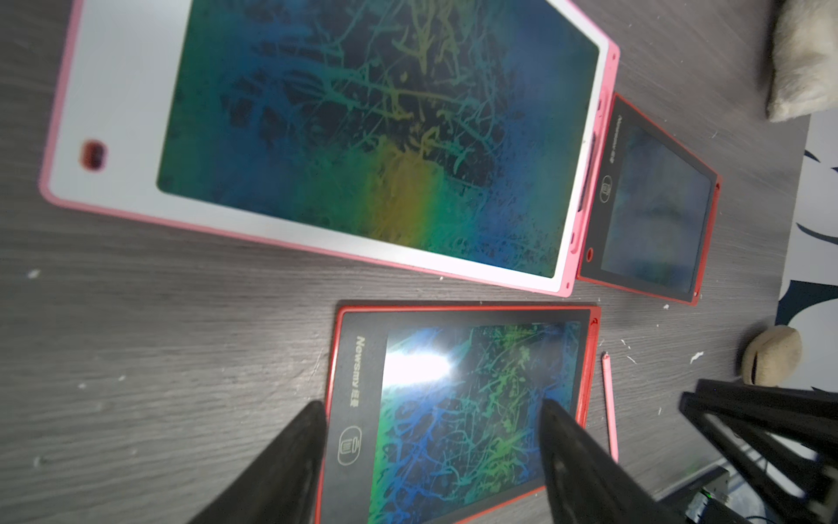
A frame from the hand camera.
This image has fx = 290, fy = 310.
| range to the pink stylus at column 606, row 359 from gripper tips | 24.3 cm |
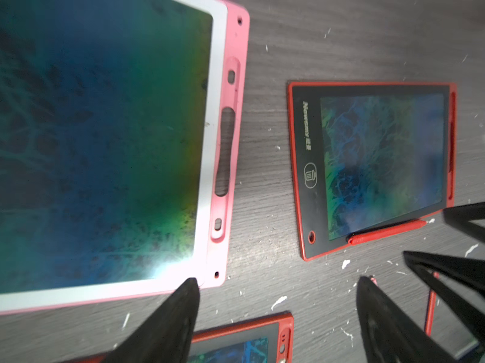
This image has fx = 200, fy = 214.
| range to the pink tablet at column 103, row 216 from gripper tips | 10.7 cm |
